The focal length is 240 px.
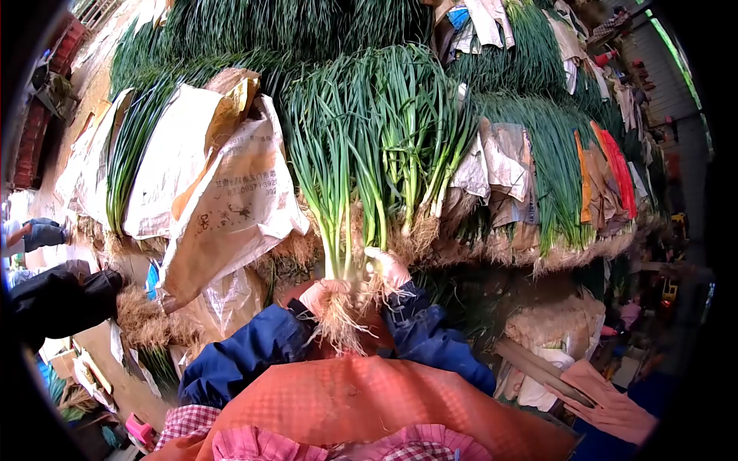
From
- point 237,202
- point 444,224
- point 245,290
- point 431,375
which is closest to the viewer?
point 431,375

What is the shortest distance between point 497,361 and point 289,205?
1826 millimetres

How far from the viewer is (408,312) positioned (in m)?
0.382

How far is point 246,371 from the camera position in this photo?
0.238 metres

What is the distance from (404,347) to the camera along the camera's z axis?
34.8cm

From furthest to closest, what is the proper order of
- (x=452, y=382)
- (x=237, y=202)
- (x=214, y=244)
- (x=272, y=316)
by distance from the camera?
(x=237, y=202) > (x=214, y=244) > (x=272, y=316) > (x=452, y=382)

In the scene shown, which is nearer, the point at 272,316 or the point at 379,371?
the point at 379,371

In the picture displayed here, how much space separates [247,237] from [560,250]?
3.935 feet

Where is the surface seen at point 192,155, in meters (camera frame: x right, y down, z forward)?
(-0.490, -0.176, 0.534)

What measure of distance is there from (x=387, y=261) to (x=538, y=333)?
4.497 feet

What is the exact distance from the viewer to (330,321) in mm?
347

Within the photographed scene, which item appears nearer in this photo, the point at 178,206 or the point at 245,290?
the point at 178,206

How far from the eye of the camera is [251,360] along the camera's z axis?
0.257 metres

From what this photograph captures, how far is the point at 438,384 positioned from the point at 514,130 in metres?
1.087

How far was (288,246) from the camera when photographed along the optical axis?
2.195 ft

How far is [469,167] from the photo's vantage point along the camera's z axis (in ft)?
2.042

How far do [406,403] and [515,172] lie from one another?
80.5 centimetres

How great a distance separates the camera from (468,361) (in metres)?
0.264

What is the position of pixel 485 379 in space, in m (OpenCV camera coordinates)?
(0.172, 0.229, 0.241)

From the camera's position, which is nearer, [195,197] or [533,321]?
[195,197]

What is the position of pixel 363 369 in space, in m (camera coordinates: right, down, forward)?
(0.001, 0.175, 0.232)

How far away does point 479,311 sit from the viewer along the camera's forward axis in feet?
4.260

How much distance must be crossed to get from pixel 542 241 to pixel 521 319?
0.863 meters
